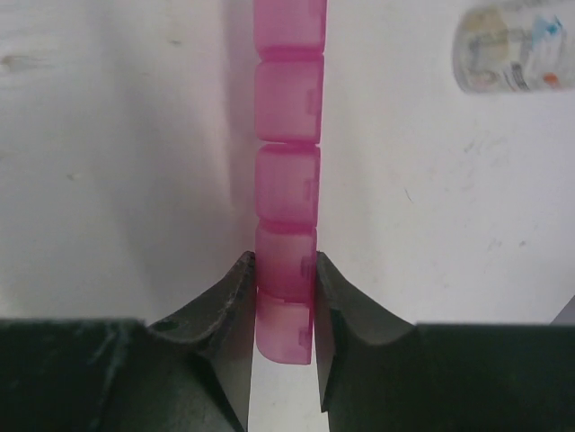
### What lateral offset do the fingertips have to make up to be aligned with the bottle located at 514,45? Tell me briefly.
About 0.120 metres right.

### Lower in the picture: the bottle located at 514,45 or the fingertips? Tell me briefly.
In the picture, the fingertips appear lower than the bottle located at 514,45.

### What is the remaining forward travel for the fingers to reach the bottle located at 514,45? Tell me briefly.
The bottle located at 514,45: 0.105 metres.

